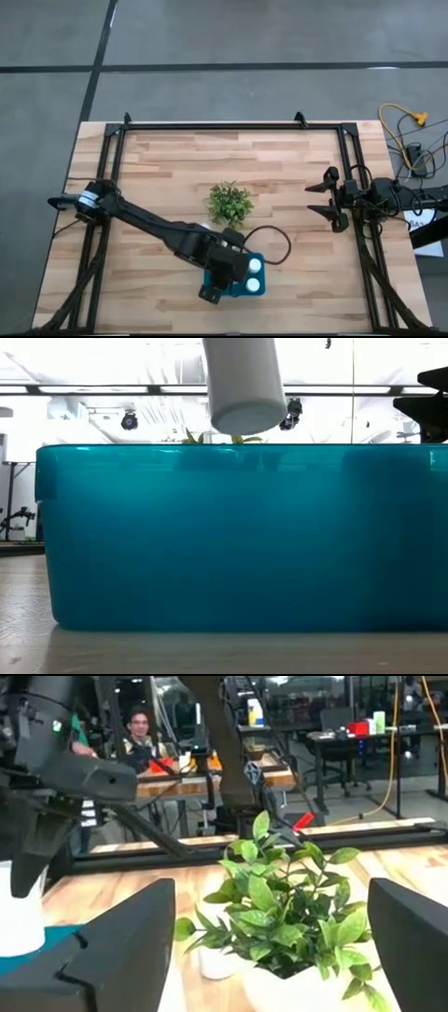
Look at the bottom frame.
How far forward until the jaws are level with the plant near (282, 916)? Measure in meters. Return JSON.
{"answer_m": 0.168}
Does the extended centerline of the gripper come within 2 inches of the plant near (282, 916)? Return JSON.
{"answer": false}
